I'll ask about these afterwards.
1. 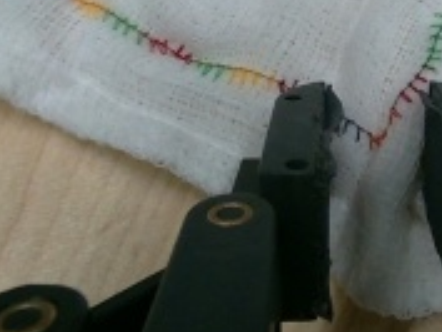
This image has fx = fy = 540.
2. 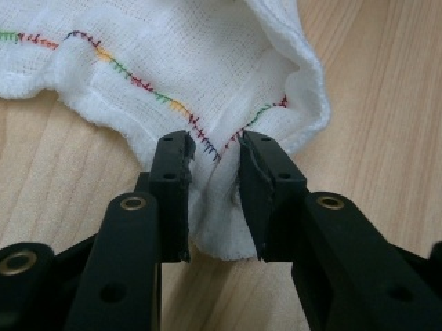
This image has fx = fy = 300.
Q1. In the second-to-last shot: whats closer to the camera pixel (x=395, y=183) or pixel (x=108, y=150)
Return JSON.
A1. {"estimate": "pixel (x=395, y=183)"}

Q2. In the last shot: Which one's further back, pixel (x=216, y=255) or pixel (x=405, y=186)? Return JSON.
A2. {"estimate": "pixel (x=405, y=186)"}

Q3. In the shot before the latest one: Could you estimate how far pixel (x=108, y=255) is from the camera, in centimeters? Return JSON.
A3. {"estimate_cm": 11.2}

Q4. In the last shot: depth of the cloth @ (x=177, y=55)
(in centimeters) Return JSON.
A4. {"estimate_cm": 11.3}

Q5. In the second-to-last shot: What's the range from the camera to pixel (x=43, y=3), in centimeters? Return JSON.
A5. {"estimate_cm": 12.8}

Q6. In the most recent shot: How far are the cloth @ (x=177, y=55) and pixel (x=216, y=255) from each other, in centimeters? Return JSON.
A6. {"estimate_cm": 7.5}

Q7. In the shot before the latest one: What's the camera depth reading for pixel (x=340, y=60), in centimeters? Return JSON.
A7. {"estimate_cm": 10.3}

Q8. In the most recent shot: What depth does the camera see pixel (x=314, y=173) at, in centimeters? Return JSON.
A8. {"estimate_cm": 11.9}

